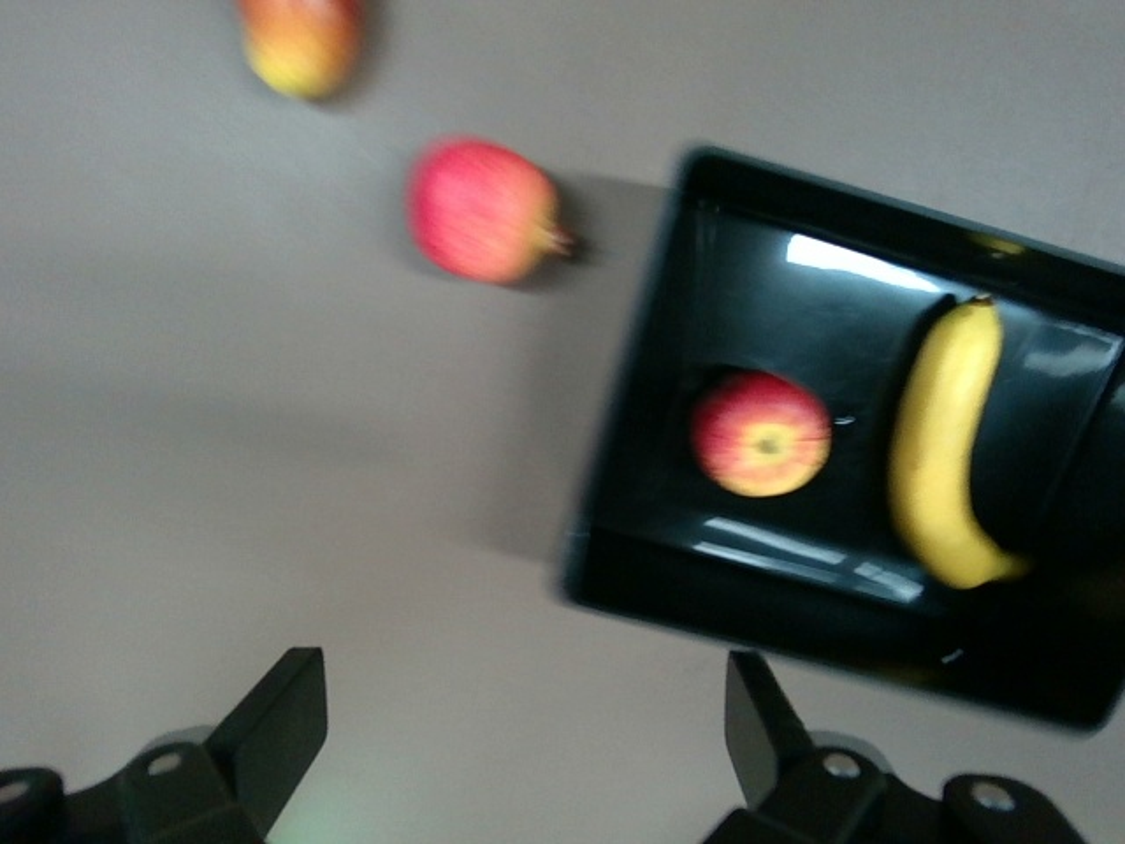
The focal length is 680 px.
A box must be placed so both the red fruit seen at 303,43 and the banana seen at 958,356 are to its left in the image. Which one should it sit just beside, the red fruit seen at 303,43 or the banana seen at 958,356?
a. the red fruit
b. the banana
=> b. the banana
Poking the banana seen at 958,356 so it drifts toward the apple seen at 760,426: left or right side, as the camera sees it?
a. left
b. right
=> b. right
